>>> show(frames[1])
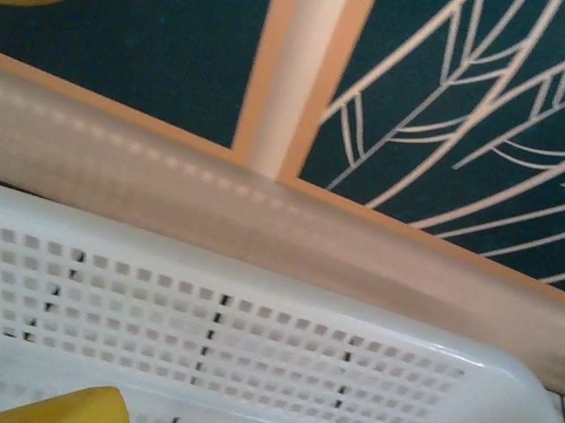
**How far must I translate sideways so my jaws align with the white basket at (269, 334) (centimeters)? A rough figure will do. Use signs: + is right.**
-5

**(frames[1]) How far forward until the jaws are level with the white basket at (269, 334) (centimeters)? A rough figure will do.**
14

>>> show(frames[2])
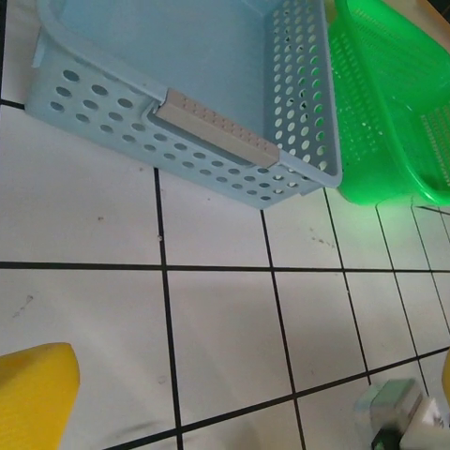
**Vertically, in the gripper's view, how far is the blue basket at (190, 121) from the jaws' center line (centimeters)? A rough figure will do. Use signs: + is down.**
-3

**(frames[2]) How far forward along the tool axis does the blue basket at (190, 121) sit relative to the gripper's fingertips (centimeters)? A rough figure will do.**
14

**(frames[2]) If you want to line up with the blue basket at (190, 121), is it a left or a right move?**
left

